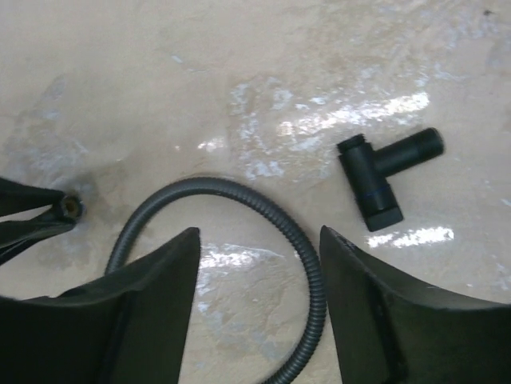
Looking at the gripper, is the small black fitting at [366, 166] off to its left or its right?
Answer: right
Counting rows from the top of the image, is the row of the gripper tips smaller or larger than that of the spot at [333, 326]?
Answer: smaller
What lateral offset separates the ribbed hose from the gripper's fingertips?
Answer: 1.9 in to the left
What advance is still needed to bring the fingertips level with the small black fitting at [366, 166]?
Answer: 2.5 in
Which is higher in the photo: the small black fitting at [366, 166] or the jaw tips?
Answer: the small black fitting at [366, 166]
